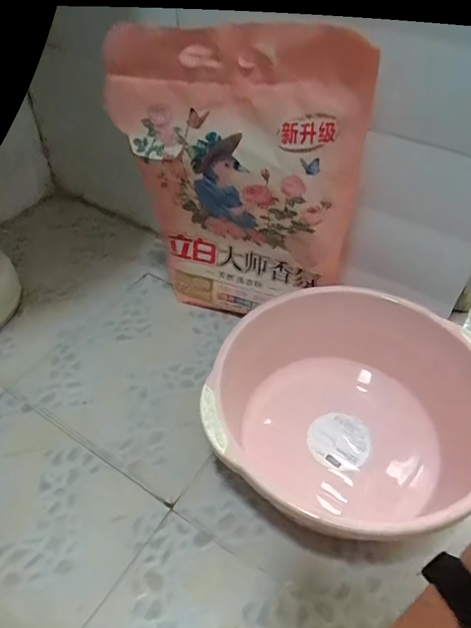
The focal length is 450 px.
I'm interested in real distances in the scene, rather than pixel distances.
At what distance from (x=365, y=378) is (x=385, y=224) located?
23.2cm

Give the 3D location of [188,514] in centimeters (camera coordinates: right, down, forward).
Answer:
(-5.5, 23.1, 51.6)

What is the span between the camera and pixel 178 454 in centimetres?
54.5

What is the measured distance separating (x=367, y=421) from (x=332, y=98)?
471mm

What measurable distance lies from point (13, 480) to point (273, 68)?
568 mm

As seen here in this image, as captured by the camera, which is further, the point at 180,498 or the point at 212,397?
the point at 180,498

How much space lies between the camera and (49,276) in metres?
0.844

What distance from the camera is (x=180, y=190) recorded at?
619 mm

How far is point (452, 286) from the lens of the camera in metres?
0.625

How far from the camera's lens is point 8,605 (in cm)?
45.6

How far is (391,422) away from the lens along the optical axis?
0.689 m

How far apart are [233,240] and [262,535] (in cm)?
39.0

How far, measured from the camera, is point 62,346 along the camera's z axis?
704 mm

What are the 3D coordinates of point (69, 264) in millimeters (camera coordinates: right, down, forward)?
(-317, -94, 850)

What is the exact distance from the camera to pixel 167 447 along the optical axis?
1.810ft

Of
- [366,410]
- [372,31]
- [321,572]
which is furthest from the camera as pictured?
[366,410]

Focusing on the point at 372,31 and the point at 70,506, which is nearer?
the point at 372,31

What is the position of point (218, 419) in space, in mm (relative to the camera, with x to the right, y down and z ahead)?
(-17, 107, 451)

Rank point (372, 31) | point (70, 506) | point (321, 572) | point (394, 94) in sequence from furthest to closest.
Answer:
1. point (70, 506)
2. point (321, 572)
3. point (394, 94)
4. point (372, 31)

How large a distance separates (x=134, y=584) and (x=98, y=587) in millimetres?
40

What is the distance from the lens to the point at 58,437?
597 mm

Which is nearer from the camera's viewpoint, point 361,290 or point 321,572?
point 321,572

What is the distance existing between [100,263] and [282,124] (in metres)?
0.527
